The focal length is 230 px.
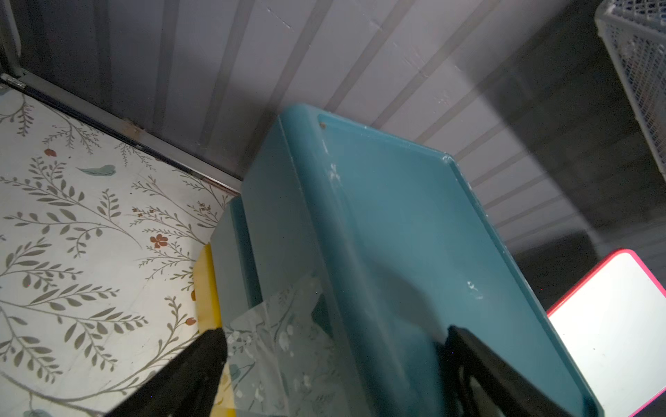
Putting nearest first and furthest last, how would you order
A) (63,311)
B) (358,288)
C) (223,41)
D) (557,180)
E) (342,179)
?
(358,288) → (342,179) → (63,311) → (223,41) → (557,180)

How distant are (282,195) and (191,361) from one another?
0.210 ft

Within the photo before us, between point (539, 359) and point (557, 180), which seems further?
point (557, 180)

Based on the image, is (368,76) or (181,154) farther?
(181,154)

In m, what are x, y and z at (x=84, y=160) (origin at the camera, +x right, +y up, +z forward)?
(-0.250, 0.044, 0.233)

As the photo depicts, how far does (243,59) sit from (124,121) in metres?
0.18

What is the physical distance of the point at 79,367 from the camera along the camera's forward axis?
0.567ft

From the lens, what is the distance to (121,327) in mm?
195

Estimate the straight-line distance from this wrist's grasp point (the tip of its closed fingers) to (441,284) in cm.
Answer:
5.7

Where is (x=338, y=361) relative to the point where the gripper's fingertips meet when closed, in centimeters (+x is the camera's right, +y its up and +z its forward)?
(0.2, 0.3, -1.8)

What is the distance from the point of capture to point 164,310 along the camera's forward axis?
0.22 meters

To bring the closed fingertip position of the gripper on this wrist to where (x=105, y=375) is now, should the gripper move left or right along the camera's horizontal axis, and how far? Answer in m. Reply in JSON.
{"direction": "left", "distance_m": 0.175}

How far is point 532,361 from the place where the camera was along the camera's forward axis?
5.38 inches

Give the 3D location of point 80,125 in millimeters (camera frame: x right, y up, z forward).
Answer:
(-266, 81, 245)

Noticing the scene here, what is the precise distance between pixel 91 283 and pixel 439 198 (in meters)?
0.29

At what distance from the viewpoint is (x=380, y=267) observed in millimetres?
88

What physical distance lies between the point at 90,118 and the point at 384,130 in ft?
1.13

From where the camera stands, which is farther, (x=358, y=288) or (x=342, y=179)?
(x=342, y=179)

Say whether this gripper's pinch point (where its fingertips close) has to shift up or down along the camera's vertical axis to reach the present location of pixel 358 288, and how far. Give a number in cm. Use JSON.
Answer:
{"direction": "up", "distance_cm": 2.6}

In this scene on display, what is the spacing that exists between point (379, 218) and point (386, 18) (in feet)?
0.63

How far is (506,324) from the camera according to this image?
139mm

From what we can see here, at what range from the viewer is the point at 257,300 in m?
0.13

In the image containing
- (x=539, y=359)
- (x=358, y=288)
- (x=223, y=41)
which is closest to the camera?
(x=358, y=288)

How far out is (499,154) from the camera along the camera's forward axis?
11.77 inches

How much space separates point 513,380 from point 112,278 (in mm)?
284

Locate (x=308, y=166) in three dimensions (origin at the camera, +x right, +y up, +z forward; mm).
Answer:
(-10, 15, 96)

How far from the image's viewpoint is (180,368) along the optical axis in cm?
7.1
